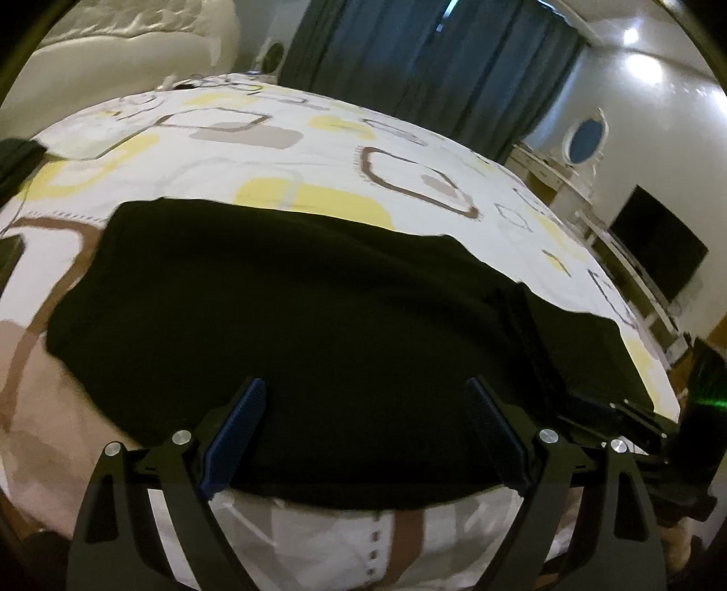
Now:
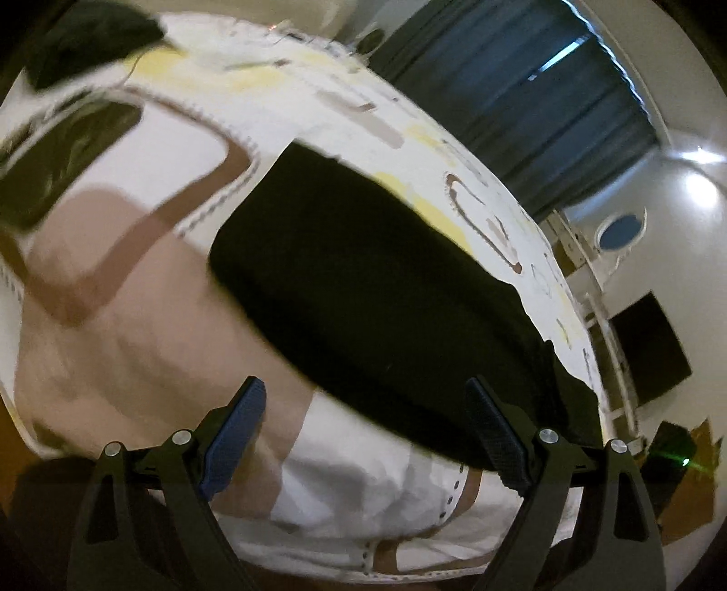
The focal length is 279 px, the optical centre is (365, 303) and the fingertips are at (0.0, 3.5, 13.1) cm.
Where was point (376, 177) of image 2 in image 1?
[235, 192]
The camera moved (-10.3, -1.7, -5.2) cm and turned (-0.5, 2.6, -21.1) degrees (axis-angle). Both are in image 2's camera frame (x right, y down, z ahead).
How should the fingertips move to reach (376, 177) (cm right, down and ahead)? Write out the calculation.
In image 1: (235, 192)
Lens distortion: too large to triangulate
Depth ≈ 31.9 cm
Right of the camera ≈ 1.3 cm
Down from the camera ≈ -15.5 cm
Offset = (right, down, depth) − fingertips = (1.3, -15.5, 31.9) − (0.0, 3.5, 13.1) = (1.3, -19.0, 18.8) cm
Between the fingers? no
